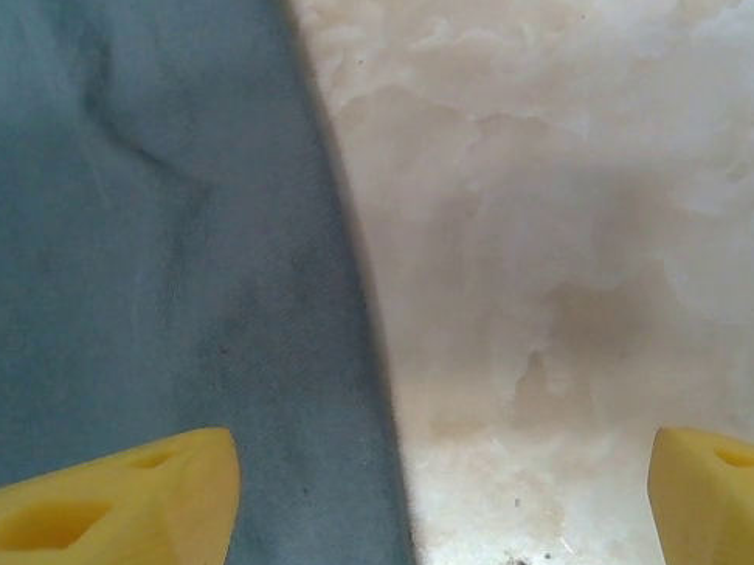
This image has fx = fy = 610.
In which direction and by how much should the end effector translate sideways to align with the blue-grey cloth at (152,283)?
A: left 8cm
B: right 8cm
A
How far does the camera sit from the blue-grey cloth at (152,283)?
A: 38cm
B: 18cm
B
